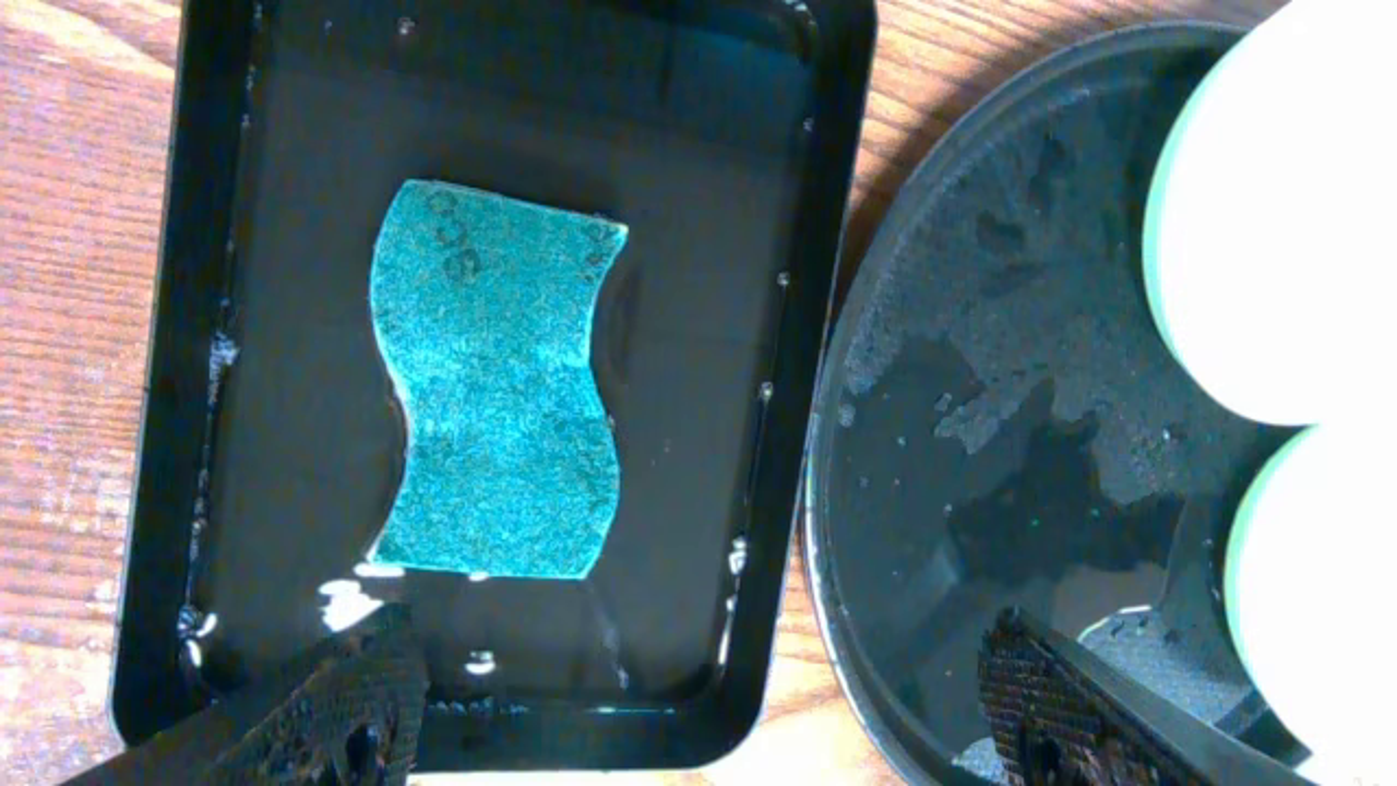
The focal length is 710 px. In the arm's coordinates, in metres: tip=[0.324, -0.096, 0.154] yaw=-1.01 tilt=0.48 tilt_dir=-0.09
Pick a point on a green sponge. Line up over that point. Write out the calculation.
Green sponge: at (498, 383)
Where the gripper would land: (564, 453)
Error right in the image ≈ -0.022 m
Error up in the image ≈ 0.025 m
Image right, in the arm's axes = (cos(yaw), sin(yaw)) = (cos(-1.01), sin(-1.01)) = (0.532, -0.847)
Image up, in the arm's axes = (-sin(yaw), cos(yaw)) = (0.847, 0.532)
Move = error right · image right + error up · image up = -0.022 · (0.532, -0.847) + 0.025 · (0.847, 0.532) = (0.009, 0.032) m
Target = tip + move = (0.324, -0.096) + (0.009, 0.032) = (0.333, -0.064) m
Distance to move = √(0.009² + 0.032²) = 0.033 m
Lined up already (within 0.02 m)? 0.033 ≥ 0.02, so no
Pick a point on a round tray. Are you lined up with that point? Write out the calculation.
Round tray: at (983, 437)
Where the gripper would land: (564, 453)
Error right in the image ≈ 0.167 m
Error up in the image ≈ 0.001 m
Image right, in the arm's axes = (cos(yaw), sin(yaw)) = (cos(-1.01), sin(-1.01)) = (0.532, -0.847)
Image up, in the arm's axes = (-sin(yaw), cos(yaw)) = (0.847, 0.532)
Move = error right · image right + error up · image up = 0.167 · (0.532, -0.847) + 0.001 · (0.847, 0.532) = (0.090, -0.141) m
Target = tip + move = (0.324, -0.096) + (0.090, -0.141) = (0.414, -0.237) m
Distance to move = √(0.090² + (-0.141)²) = 0.167 m
Lined up (within 0.02 m)? 0.167 ≥ 0.02, so no
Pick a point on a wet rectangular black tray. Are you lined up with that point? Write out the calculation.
Wet rectangular black tray: at (819, 328)
Where the gripper would land: (564, 453)
Error right in the image ≈ 0.086 m
Error up in the image ≈ 0.044 m
Image right, in the arm's axes = (cos(yaw), sin(yaw)) = (cos(-1.01), sin(-1.01)) = (0.532, -0.847)
Image up, in the arm's axes = (-sin(yaw), cos(yaw)) = (0.847, 0.532)
Move = error right · image right + error up · image up = 0.086 · (0.532, -0.847) + 0.044 · (0.847, 0.532) = (0.083, -0.049) m
Target = tip + move = (0.324, -0.096) + (0.083, -0.049) = (0.407, -0.145) m
Distance to move = √(0.083² + (-0.049)²) = 0.096 m
Lined up (within 0.02 m)? 0.096 ≥ 0.02, so no
